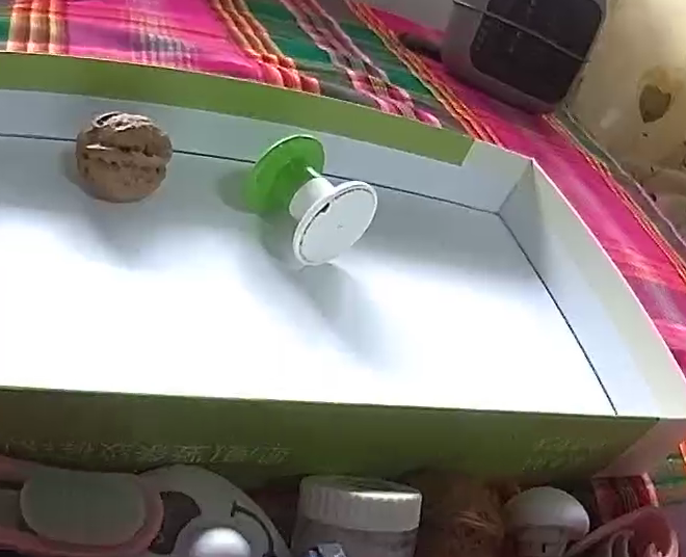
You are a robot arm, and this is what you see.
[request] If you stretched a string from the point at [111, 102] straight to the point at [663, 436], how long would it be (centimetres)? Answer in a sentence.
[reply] The distance of the point at [111, 102] from the point at [663, 436] is about 22.0 cm.
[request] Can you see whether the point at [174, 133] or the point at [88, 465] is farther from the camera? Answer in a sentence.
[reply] Of the pair the point at [174, 133] and the point at [88, 465], the one farther out is the point at [174, 133].
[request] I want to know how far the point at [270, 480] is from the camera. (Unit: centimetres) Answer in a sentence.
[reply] The estimated depth of the point at [270, 480] from the camera is 13.8 cm.
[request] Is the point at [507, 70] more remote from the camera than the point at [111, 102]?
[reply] Yes
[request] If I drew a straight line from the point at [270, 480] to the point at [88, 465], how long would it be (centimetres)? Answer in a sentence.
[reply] A string stretched from the point at [270, 480] to the point at [88, 465] would measure 4.2 cm.
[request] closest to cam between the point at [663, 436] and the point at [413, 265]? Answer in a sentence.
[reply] Of the point at [663, 436] and the point at [413, 265], nearest the camera position is the point at [663, 436].
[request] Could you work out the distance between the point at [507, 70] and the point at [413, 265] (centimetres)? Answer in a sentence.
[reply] Between the point at [507, 70] and the point at [413, 265], the distance is 29.8 cm.
